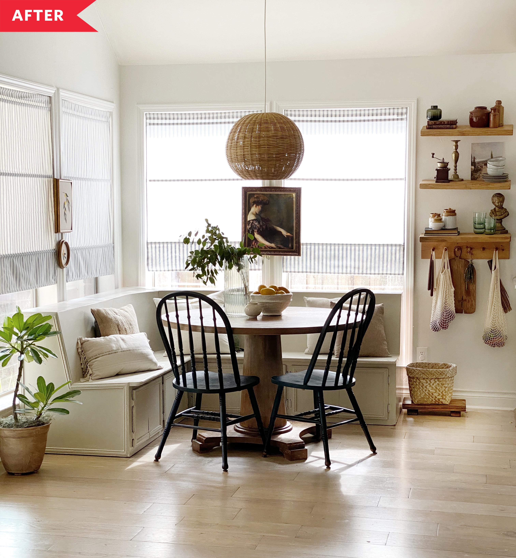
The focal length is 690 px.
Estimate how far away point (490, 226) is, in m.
4.848
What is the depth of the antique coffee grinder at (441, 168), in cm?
485.2
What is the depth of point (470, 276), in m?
4.934
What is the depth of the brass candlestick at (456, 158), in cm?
486.7
